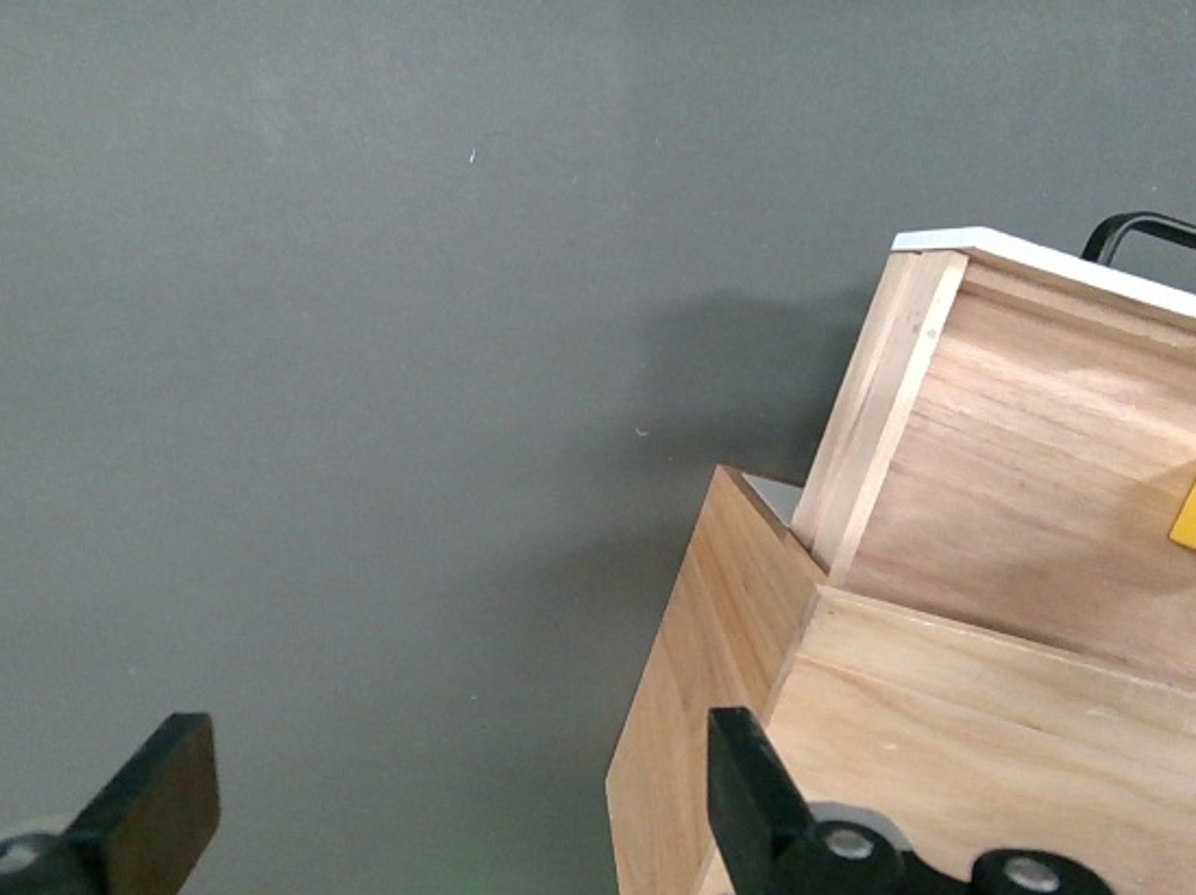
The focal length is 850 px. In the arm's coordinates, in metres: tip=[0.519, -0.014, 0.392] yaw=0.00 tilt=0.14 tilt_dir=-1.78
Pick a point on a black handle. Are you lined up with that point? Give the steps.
Black handle: pixel (1157, 225)
Going straight down, the gripper lands at: (520, 404)
Error right in the picture ≈ 0.297 m
Error up in the picture ≈ 0.105 m
Picture right, in the arm's axes = (cos(yaw), sin(yaw)) = (cos(0.00), sin(0.00)) = (1.000, 0.000)
Picture up, in the arm's axes = (-sin(yaw), cos(yaw)) = (0.000, 1.000)
Move = error right × picture right + error up × picture up = 0.297 × (1.000, 0.000) + 0.105 × (0.000, 1.000) = (0.297, 0.105) m
Goal = tip + move = (0.519, -0.014) + (0.297, 0.105) = (0.816, 0.091) m
Length of the move = √(0.297² + 0.105²) = 0.315 m
Lined up (within 0.02 m)? 0.315 ≥ 0.02, so no
